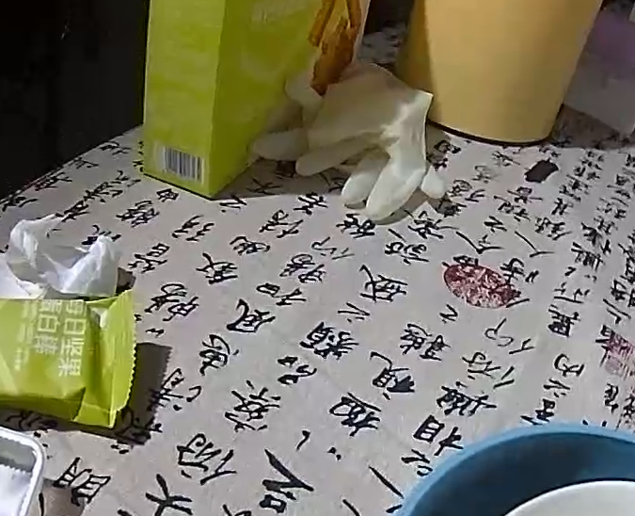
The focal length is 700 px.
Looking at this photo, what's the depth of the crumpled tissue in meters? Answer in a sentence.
The camera is 0.319 m from the crumpled tissue.
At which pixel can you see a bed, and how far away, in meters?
I can't tell, because I don't see any bed.
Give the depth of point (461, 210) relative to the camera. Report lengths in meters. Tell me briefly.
Depth: 0.450 m.
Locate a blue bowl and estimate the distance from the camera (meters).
(570, 445), 0.209 m
